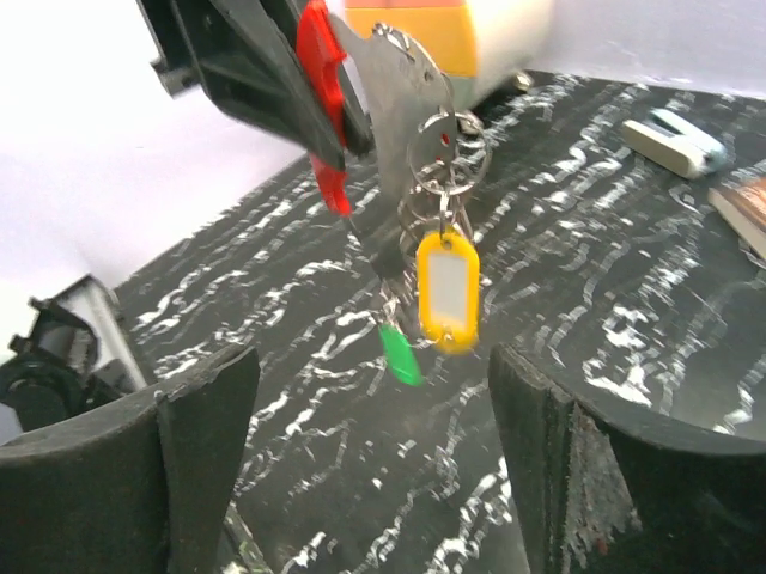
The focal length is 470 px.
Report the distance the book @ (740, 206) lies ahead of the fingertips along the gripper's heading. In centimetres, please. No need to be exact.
The book @ (740, 206) is 24 cm ahead.
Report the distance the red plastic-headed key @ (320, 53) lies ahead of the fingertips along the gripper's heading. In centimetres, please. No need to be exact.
The red plastic-headed key @ (320, 53) is 9 cm ahead.
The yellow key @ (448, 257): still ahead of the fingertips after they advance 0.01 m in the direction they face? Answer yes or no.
Yes
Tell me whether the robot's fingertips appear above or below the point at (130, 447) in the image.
The robot's fingertips appear above the point at (130, 447) in the image.
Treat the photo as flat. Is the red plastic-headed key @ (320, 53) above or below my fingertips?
In the photo, the red plastic-headed key @ (320, 53) is above the fingertips.
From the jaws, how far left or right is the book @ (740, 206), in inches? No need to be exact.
My estimate is 13 in to the right.
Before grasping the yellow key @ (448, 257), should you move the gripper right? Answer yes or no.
Yes
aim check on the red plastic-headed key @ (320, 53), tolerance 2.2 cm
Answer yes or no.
No
